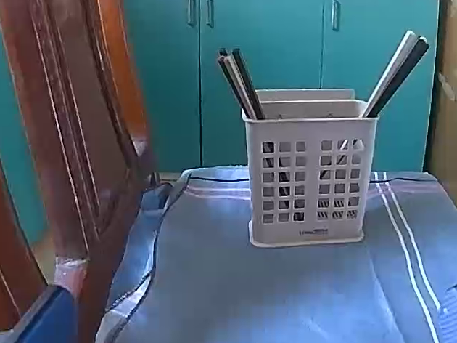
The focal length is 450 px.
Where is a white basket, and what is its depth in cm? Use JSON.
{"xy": [309, 156], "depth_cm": 46.7}
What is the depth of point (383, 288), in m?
0.42
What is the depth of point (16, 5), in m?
0.26
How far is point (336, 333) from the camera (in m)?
0.37
